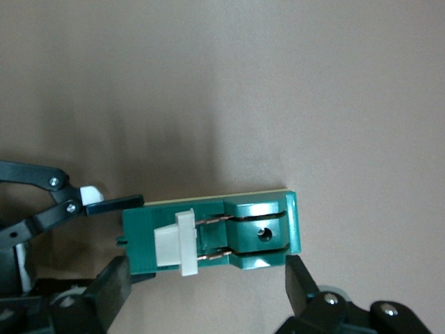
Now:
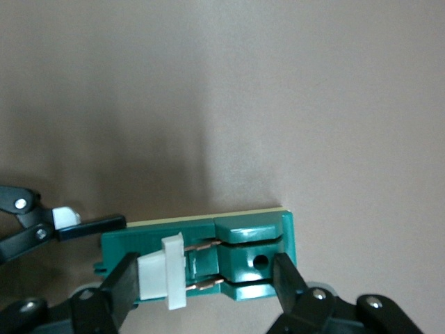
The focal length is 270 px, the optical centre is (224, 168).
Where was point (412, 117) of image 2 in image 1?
[415, 101]
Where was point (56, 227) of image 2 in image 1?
[83, 204]
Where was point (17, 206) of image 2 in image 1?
[51, 183]
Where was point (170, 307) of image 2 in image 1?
[184, 274]
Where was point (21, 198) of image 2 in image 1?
[54, 177]
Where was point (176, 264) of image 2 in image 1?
[188, 235]
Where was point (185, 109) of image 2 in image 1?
[195, 98]
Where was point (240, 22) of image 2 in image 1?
[246, 15]
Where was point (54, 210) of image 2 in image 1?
[81, 188]
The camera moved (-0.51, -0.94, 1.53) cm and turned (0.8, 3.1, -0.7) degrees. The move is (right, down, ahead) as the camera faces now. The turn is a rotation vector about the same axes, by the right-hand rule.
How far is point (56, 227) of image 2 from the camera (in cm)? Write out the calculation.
In image 1: (83, 204)
Lens distortion: small
Without the rotation = (83, 204) rotated by (-0.8, -3.1, 0.7) degrees = (63, 207)
Parallax in y = 207 - 227 = -20 px
Pixels from centre = 207 - 168 = 39 px
Depth = (focal length * move down - pixels from centre * move ahead) / parallax = (270 * (-0.94) - 39 * 1.53) / (-20) = (-253.8 - 59.67) / (-20) = -313.47 / (-20) = 15.7 cm
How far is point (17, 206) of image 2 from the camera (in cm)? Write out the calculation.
In image 1: (51, 183)
Lens distortion: small
Without the rotation = (51, 183) rotated by (-0.8, -3.1, 0.7) degrees = (29, 185)
Parallax in y = 185 - 206 = -21 px
Pixels from centre = 185 - 168 = 17 px
Depth = (focal length * move down - pixels from centre * move ahead) / parallax = (270 * (-0.94) - 17 * 1.53) / (-21) = (-253.8 - 26.01) / (-21) = -279.81 / (-21) = 13.3 cm
